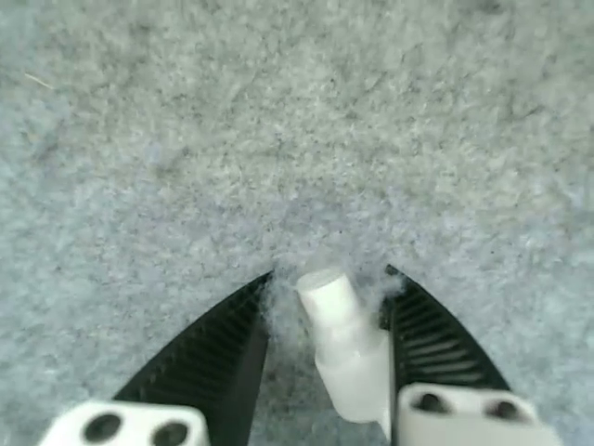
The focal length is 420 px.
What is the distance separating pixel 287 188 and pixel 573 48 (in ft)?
0.270

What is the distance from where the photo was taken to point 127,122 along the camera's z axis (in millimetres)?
109

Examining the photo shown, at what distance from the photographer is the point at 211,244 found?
11.9cm

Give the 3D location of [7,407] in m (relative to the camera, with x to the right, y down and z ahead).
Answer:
(-0.091, 0.058, 0.131)

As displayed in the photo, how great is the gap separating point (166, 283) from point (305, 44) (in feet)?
0.249

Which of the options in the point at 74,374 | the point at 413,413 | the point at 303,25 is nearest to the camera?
the point at 413,413

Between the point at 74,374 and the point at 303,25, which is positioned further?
the point at 74,374

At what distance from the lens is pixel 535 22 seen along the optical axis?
10.6 cm

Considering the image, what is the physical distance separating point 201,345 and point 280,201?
0.142 ft

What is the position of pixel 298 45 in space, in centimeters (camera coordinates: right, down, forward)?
(0.0, -4.4, 10.6)

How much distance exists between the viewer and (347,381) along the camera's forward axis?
0.360 ft

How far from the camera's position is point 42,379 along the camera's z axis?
12.9cm

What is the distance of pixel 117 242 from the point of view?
11.8cm

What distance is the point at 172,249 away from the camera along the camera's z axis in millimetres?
119

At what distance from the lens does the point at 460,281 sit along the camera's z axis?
0.125 m

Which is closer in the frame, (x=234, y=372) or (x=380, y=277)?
(x=234, y=372)

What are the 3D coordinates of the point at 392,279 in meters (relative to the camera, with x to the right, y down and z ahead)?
(0.028, 0.016, 0.121)

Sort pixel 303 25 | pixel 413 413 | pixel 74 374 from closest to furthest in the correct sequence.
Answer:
pixel 413 413 → pixel 303 25 → pixel 74 374

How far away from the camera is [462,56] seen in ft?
0.353

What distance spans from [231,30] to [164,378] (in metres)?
0.082

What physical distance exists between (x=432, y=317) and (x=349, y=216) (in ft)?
0.113

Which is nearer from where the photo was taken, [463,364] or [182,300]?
[463,364]
